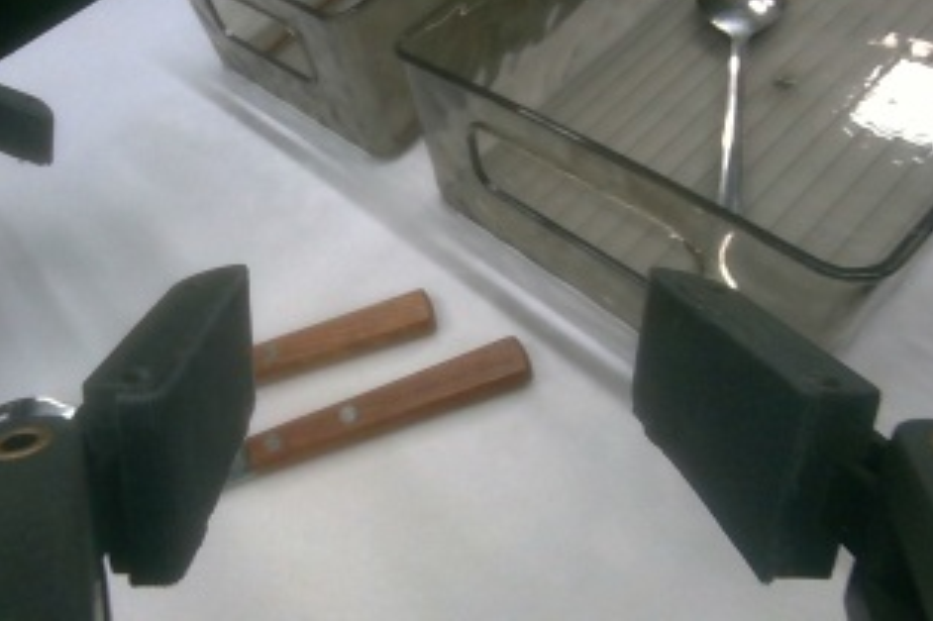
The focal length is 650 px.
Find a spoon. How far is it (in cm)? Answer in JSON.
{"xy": [741, 4], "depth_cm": 29.2}
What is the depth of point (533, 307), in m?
0.23
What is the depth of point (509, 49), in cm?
25.4
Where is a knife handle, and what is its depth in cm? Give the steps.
Pixel: (485, 372)
Opposite edges: (247, 461), (525, 357)
Span in the image = sqrt((525 - 247)^2 + (461 - 357)^2) = 297 px
Real span ≈ 9.8 cm
Depth = focal length * real span / span in the image = 650 * 9.8 / 297 = 21.4 cm
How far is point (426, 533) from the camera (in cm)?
19.5
